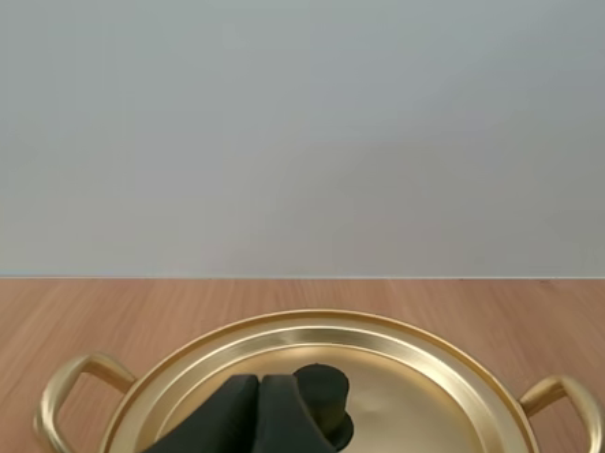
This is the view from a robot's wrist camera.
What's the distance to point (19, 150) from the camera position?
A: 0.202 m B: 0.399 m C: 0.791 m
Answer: B
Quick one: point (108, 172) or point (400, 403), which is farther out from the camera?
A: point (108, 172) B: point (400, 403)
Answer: A
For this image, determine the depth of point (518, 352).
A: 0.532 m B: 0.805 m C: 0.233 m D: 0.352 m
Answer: D
